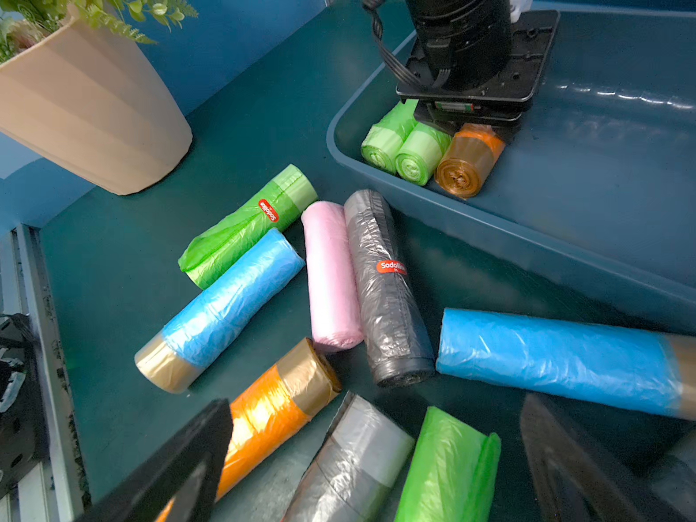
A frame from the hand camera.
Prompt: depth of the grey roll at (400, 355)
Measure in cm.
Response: 19.5 cm, roughly.

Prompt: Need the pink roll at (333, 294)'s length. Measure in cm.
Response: Looks like 13.5 cm.

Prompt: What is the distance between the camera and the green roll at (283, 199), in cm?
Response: I'd say 31.3 cm.

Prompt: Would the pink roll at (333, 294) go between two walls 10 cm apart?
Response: yes

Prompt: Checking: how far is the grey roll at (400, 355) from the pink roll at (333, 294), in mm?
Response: It's about 75 mm.

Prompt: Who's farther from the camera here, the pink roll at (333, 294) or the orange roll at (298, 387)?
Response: I'd go with the pink roll.

